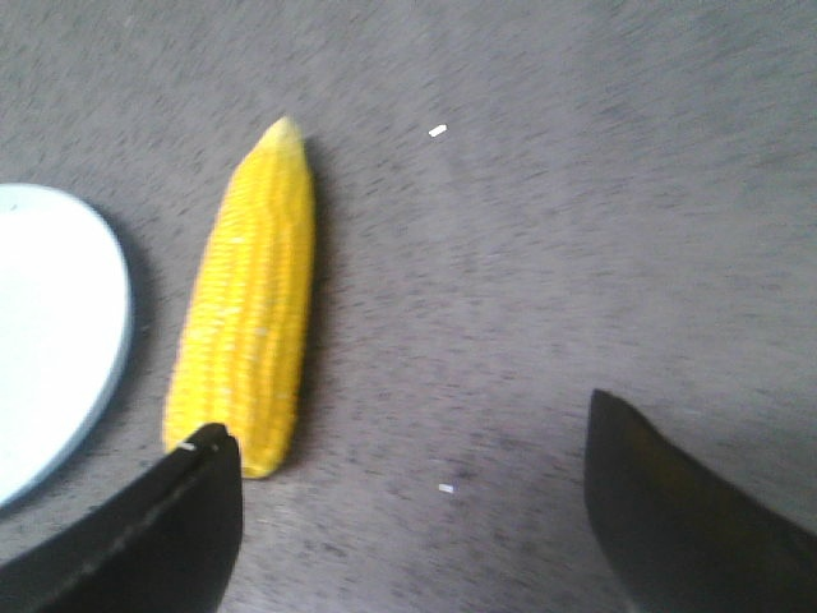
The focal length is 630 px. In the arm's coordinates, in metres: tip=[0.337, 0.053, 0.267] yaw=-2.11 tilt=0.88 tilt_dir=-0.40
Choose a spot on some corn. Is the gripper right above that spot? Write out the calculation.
Corn: at (250, 307)
Spot straight below the gripper: (489, 560)
Error right in the image ≈ -0.088 m
Error up in the image ≈ 0.096 m
Image right, in the arm's axes = (cos(yaw), sin(yaw)) = (cos(-2.11), sin(-2.11)) = (-0.513, -0.858)
Image up, in the arm's axes = (-sin(yaw), cos(yaw)) = (0.858, -0.513)
Move = error right × image right + error up × image up = -0.088 × (-0.513, -0.858) + 0.096 × (0.858, -0.513) = (0.128, 0.026) m
Target = tip + move = (0.337, 0.053) + (0.128, 0.026) = (0.465, 0.079) m
Distance to move = √(0.128² + 0.026²) = 0.131 m
Lined up (within 0.02 m)? 0.131 ≥ 0.02, so no
